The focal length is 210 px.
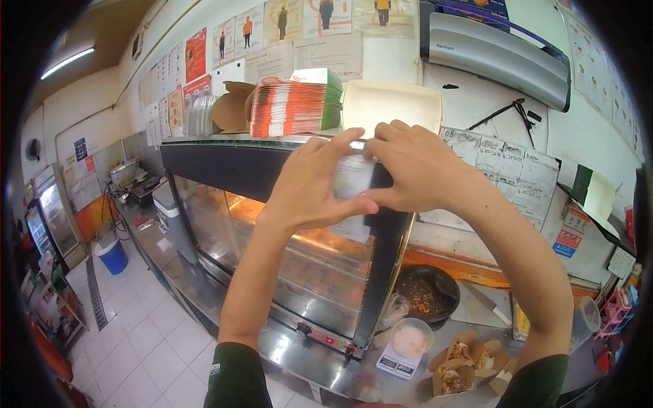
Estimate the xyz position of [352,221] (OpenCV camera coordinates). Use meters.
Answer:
(0.029, 0.009, 0.281)

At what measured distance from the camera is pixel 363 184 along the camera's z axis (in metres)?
0.266

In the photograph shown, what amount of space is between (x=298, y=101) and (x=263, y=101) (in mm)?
62

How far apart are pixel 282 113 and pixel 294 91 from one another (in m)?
0.045

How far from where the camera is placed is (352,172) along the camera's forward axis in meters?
0.269

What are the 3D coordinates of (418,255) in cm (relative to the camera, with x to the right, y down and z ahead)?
(40.5, 18.8, 89.1)

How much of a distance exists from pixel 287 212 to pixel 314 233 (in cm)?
32.1

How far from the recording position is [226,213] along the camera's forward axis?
518mm

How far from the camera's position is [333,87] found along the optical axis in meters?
0.417

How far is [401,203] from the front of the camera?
0.206 m

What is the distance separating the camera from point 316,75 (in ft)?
1.312

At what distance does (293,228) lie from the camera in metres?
0.237

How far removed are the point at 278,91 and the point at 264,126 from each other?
67 millimetres

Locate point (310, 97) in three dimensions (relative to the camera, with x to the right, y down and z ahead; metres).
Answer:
(-0.039, -0.223, 0.351)

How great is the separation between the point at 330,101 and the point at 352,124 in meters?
0.079

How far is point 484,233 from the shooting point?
0.155m

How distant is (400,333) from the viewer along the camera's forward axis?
0.631m
